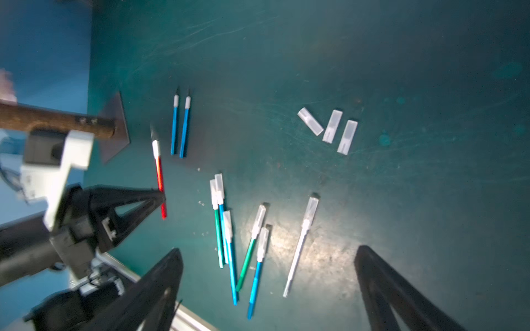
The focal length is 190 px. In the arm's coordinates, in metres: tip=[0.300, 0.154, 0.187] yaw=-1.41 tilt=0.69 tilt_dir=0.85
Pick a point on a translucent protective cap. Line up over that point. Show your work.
Translucent protective cap: at (260, 215)
Where the gripper would land: (326, 203)
Gap right in the image ≈ -0.099 m
Gap up in the image ≈ -0.025 m
Image right, in the arm's axes = (cos(yaw), sin(yaw)) = (cos(-1.41), sin(-1.41)) = (0.160, -0.987)
Image up, in the arm's axes = (-sin(yaw), cos(yaw)) = (0.987, 0.160)
Move = gap right × image right + gap up × image up = -0.099 × (0.160, -0.987) + (-0.025) × (0.987, 0.160) = (-0.041, 0.094) m
Target = tip + move = (0.300, 0.154) + (-0.041, 0.094) = (0.259, 0.248) m
Distance to move = √((-0.041)² + 0.094²) = 0.103 m
Lined up before the move (within 0.02 m)? 0.103 ≥ 0.02, so no
